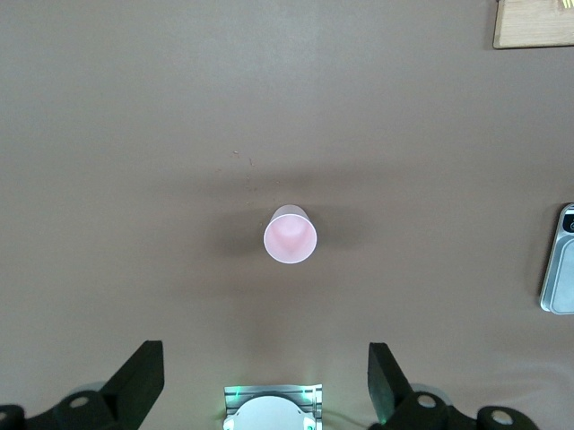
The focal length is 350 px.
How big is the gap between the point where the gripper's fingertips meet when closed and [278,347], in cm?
53.1

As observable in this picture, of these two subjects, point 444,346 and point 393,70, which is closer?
point 393,70

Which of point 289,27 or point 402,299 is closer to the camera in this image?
point 289,27

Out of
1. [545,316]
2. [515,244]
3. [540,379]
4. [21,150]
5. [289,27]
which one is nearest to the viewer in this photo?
[289,27]

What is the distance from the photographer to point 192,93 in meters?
0.507

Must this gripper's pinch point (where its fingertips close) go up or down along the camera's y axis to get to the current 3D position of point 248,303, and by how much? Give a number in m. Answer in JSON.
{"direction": "down", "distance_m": 0.090}

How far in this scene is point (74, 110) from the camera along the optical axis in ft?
1.677

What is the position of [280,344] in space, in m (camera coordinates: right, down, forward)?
(-0.018, 0.239, 0.660)

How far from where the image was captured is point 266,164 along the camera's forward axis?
1.785 feet

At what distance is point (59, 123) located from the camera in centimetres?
51.7

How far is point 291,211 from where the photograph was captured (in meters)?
0.527

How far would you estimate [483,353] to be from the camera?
26.65 inches

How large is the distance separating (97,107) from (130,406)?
0.508 meters

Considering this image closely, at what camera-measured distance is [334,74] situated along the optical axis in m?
0.502

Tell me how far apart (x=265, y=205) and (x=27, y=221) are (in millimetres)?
395

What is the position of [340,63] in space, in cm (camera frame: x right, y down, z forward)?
(7.2, -22.4, 49.6)

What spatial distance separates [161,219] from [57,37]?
0.292 metres

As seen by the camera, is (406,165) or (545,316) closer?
(406,165)

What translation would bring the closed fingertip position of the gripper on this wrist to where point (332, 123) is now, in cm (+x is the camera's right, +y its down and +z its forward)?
(7.4, -20.7, 36.0)

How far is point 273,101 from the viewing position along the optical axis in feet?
1.681

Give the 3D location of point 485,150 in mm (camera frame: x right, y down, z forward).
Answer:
(308, -108, 542)

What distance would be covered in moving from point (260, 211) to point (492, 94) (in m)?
0.396

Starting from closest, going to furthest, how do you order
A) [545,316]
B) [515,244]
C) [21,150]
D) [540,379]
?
[21,150] < [515,244] < [545,316] < [540,379]

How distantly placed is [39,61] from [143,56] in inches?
5.75

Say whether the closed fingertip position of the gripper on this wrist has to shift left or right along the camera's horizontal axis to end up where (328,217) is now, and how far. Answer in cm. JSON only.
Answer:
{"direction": "right", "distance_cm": 7.5}

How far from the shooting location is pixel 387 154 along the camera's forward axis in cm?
54.2

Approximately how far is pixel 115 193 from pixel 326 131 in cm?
35.0
